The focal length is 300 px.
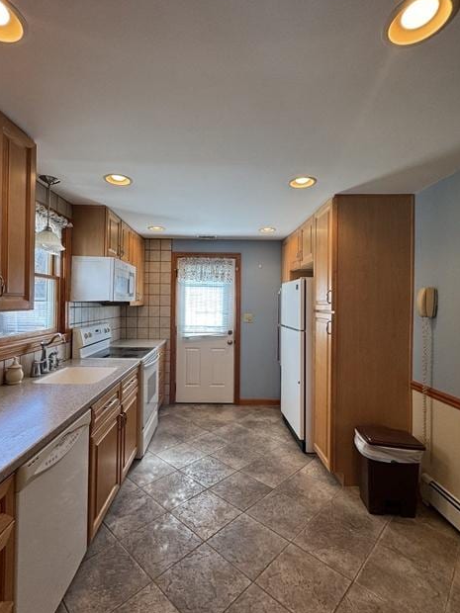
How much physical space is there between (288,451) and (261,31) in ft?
10.1

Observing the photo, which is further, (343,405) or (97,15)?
(343,405)

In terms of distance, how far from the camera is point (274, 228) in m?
3.50

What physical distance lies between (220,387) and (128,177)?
2987 mm

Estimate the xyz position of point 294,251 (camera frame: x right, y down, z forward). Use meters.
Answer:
(0.75, -0.65, 3.55)

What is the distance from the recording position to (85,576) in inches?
60.4

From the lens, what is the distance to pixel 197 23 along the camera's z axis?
2.85 feet

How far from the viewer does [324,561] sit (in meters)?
1.72

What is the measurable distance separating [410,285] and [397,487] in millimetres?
1454

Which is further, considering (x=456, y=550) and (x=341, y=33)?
(x=456, y=550)

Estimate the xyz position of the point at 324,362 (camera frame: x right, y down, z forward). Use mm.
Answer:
(800, 473, 2587)

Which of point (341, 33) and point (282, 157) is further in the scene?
point (282, 157)

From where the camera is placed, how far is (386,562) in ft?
5.68

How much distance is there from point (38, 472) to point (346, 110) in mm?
1907

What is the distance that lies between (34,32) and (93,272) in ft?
6.06

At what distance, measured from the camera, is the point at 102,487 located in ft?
5.95

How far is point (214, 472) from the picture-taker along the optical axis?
253cm

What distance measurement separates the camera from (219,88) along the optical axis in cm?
114

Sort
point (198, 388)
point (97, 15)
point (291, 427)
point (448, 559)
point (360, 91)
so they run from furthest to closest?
point (198, 388) → point (291, 427) → point (448, 559) → point (360, 91) → point (97, 15)

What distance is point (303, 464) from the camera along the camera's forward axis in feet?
8.94

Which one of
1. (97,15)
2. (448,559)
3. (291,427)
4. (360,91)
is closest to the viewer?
(97,15)

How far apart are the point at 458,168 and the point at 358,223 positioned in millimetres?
663

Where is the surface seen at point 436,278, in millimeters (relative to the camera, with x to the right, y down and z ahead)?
(1440, -200, 2154)
